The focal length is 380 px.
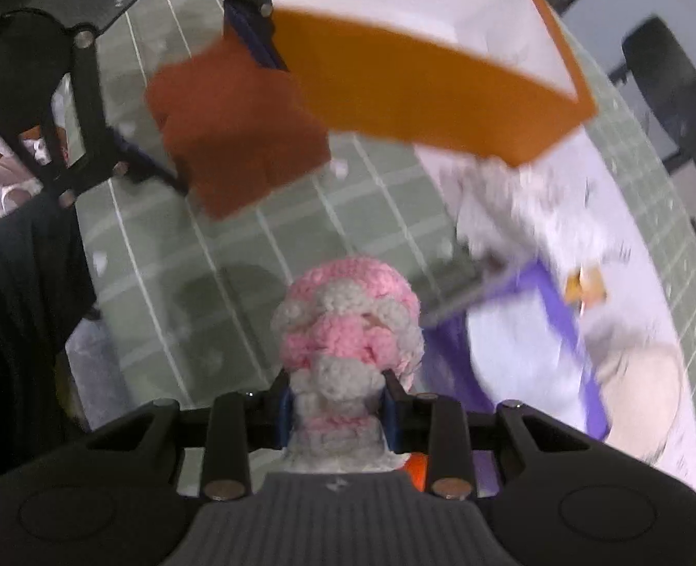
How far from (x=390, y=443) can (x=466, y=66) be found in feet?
0.745

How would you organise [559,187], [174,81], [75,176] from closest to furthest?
[75,176] → [174,81] → [559,187]

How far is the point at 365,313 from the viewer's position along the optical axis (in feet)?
0.412

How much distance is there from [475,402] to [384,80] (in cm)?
21.6

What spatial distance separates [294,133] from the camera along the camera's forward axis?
16.1 cm

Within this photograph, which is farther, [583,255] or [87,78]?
[583,255]

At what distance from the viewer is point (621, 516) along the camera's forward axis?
4.0cm

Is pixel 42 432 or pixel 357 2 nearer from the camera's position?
pixel 42 432

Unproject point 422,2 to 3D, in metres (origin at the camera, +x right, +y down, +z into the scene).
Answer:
(0.086, -0.316, 0.348)

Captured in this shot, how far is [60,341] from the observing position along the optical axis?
14.82 inches

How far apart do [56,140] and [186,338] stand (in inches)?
5.94

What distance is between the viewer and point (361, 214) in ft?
0.942

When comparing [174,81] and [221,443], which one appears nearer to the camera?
[221,443]

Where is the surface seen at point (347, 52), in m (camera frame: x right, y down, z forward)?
(0.000, -0.146, 0.215)

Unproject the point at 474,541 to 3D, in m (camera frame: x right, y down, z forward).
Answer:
(0.017, 0.033, 0.040)

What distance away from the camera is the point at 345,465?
0.353 feet

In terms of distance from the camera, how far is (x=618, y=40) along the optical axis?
1.246 m

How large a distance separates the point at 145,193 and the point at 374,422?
226mm

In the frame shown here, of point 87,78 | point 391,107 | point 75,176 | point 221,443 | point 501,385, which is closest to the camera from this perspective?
point 221,443

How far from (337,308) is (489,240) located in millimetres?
207

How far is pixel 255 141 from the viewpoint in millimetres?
158

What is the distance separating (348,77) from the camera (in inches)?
9.43

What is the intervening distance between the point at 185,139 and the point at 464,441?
15.7 centimetres
